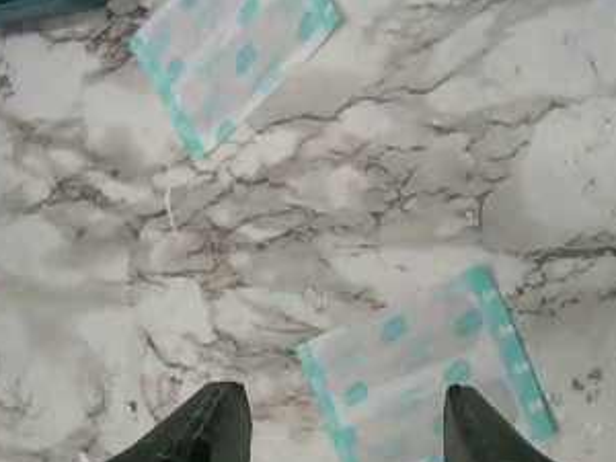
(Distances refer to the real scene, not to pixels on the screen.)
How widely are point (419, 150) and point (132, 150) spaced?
0.140m

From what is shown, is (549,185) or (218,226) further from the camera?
(218,226)

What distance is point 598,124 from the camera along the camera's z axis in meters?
0.258

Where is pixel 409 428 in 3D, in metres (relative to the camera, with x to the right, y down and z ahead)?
(0.038, 0.075, 0.299)

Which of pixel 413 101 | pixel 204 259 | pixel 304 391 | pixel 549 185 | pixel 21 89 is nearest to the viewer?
pixel 549 185

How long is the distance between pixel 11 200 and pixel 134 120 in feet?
0.300

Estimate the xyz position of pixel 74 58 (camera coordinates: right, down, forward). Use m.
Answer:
(-0.106, -0.078, 0.385)

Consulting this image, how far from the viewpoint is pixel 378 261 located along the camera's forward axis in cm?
30.3

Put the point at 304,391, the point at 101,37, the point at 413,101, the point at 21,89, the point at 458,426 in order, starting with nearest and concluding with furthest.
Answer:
the point at 458,426 → the point at 413,101 → the point at 304,391 → the point at 101,37 → the point at 21,89

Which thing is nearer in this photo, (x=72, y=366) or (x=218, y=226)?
(x=218, y=226)

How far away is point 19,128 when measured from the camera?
16.06 inches

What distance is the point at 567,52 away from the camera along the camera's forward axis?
26.3 centimetres

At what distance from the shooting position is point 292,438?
1.077ft

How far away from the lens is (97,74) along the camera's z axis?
377mm

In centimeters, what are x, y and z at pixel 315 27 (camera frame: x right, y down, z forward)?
(0.3, -7.7, 31.3)

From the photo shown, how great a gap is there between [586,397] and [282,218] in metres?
0.136

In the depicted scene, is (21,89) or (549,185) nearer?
(549,185)

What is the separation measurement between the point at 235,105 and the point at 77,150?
0.095 metres

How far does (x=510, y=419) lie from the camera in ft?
0.907

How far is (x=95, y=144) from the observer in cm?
38.1

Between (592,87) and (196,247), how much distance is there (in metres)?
0.176

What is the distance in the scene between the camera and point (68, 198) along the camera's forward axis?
0.392 meters

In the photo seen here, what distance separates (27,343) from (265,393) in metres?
0.147
